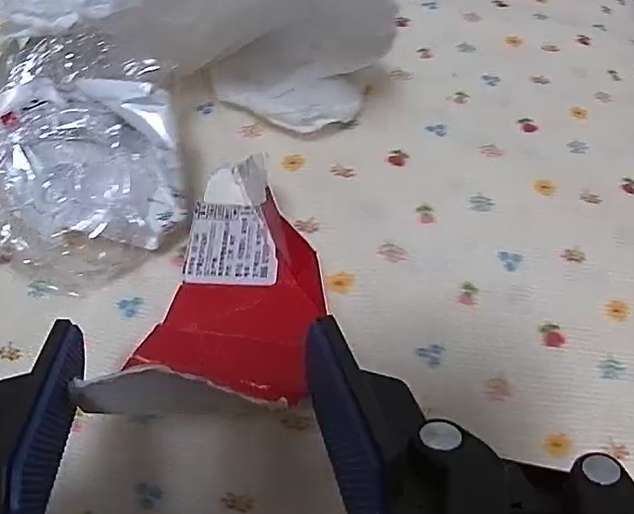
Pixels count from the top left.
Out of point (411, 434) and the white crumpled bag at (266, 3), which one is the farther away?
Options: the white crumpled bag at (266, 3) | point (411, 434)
the white crumpled bag at (266, 3)

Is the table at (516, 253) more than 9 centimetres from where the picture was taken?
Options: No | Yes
Yes

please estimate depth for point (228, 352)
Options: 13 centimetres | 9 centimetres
13 centimetres

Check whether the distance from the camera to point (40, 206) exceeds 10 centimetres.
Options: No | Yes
Yes

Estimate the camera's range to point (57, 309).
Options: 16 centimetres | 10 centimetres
16 centimetres

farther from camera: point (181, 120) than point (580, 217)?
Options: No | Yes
Yes

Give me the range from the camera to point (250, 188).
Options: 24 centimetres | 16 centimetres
16 centimetres

